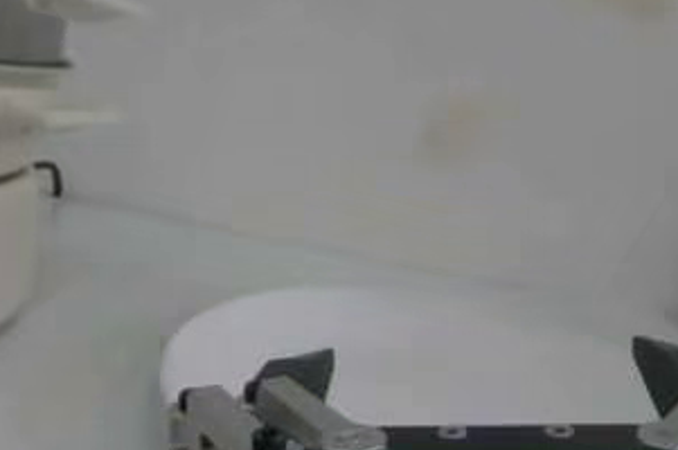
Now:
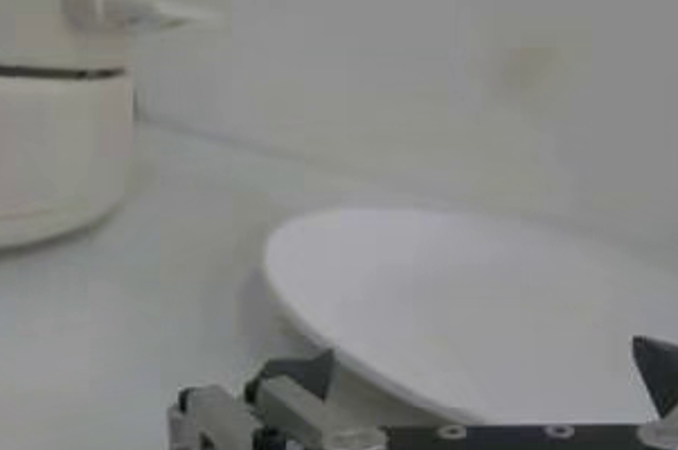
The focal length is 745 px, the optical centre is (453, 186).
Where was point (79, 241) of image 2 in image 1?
out of view
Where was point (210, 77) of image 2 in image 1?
[136, 153]
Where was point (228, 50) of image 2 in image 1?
[154, 125]
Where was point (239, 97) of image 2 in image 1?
[167, 172]
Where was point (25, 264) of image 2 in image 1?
out of view
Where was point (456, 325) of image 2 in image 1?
[367, 411]
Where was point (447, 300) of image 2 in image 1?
[361, 383]
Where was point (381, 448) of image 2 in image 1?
on the gripper
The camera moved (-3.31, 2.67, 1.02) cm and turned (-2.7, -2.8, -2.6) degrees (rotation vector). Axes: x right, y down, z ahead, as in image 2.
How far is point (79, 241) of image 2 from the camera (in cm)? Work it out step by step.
In image 1: out of view, so can't triangulate
Estimated depth ≈ 39.6 cm
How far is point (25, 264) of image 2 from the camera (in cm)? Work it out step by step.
In image 1: out of view, so can't triangulate
Estimated depth ≈ 35.5 cm
